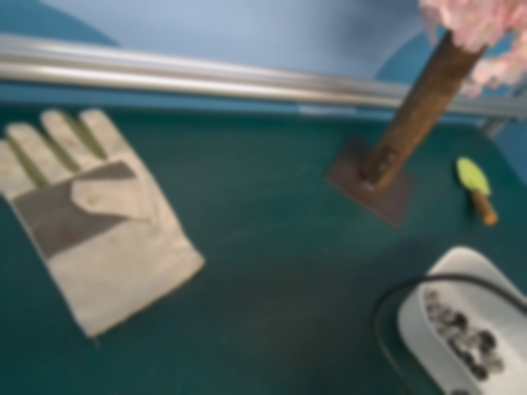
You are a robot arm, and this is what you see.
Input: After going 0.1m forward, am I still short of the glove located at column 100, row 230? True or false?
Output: True.
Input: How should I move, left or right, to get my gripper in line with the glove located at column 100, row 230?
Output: From what I can see, left.
